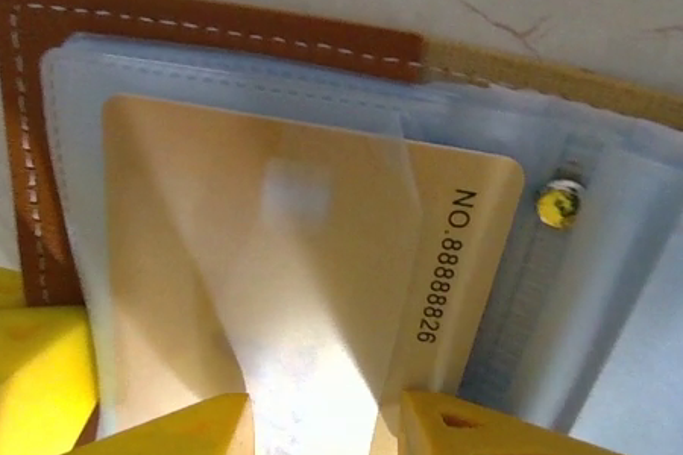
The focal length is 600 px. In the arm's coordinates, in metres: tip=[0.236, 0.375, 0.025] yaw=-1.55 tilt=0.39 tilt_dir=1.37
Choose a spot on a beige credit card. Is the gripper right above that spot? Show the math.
Beige credit card: at (199, 214)
Going straight down, the gripper lands at: (328, 418)
Error right in the picture ≈ -0.017 m
Error up in the picture ≈ 0.034 m
Picture right, in the arm's axes = (cos(yaw), sin(yaw)) = (cos(-1.55), sin(-1.55)) = (0.021, -1.000)
Picture up, in the arm's axes = (-sin(yaw), cos(yaw)) = (1.000, 0.021)
Move = error right × picture right + error up × picture up = -0.017 × (0.021, -1.000) + 0.034 × (1.000, 0.021) = (0.034, 0.018) m
Target = tip + move = (0.236, 0.375) + (0.034, 0.018) = (0.270, 0.393) m
Length of the move = √(0.034² + 0.018²) = 0.038 m
Lined up (within 0.02 m)? 0.038 ≥ 0.02, so no
